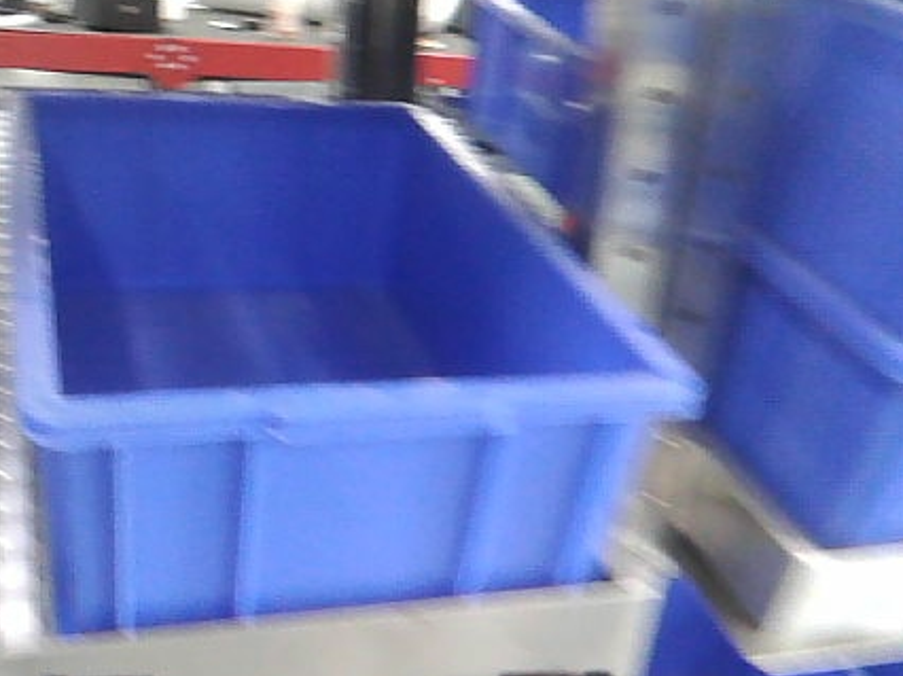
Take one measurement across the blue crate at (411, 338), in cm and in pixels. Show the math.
Actual span ≈ 36.6 cm
Opposite edges: (17, 366), (639, 322)
Span in pixels = √((639 - 17)² + (366 - 322)²) = 624 px
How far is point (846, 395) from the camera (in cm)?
66.4
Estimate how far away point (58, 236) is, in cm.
95.6
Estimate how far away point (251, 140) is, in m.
0.948
